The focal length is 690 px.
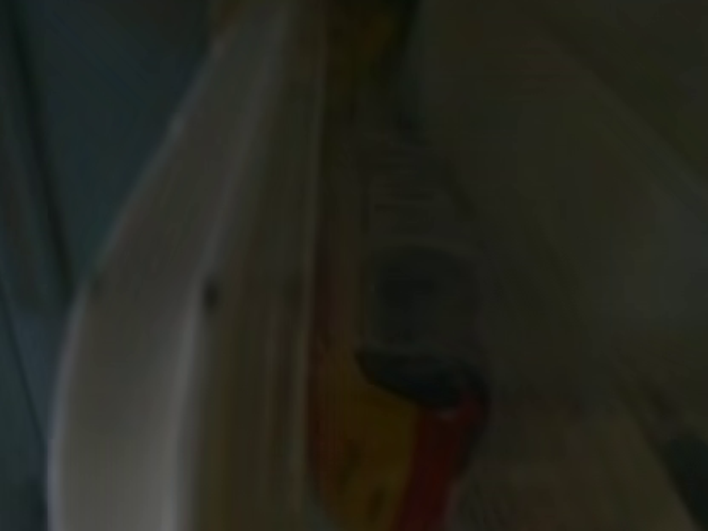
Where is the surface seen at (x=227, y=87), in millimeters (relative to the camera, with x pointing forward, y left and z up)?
(129, 23, 33)

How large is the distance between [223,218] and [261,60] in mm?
50

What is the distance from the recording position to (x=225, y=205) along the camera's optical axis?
0.349ft

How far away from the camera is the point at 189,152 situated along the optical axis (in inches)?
4.40

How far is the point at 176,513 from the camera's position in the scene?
7.6cm

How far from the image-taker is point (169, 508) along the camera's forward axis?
7.7 cm

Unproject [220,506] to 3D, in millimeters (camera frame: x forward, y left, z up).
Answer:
(77, 15, -27)

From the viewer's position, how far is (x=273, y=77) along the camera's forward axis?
0.143m

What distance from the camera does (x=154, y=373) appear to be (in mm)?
87

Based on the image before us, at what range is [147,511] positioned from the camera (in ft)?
0.253

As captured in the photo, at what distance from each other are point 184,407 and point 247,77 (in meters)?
0.073

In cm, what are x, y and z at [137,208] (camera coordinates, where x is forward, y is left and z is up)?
(10.1, 3.2, 0.8)

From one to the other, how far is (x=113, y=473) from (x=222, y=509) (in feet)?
0.044

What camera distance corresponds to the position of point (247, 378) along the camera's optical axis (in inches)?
3.72

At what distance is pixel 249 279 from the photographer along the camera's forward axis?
0.360 feet
